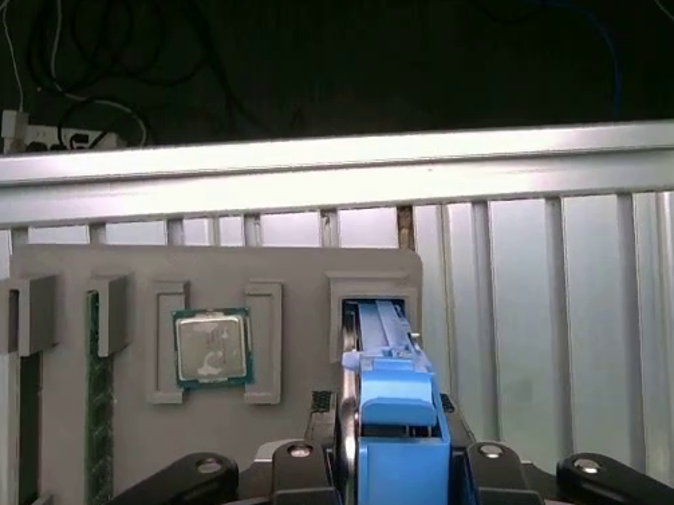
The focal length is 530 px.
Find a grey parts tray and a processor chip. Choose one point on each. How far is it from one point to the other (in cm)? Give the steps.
Grey parts tray: at (149, 421), depth: about 26.7 cm
Processor chip: at (212, 338), depth: about 25.6 cm
Offset in the image plane: about 5.8 cm
Depth offset = 26.7 - 25.6 = 1.1 cm
Straight-line distance = sqrt(offset in the image plane^2 + depth offset^2) = sqrt(5.8^2 + 1.1^2) = 5.9 cm
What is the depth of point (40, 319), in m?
0.250
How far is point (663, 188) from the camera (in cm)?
28.6
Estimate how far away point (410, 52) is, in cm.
110.7
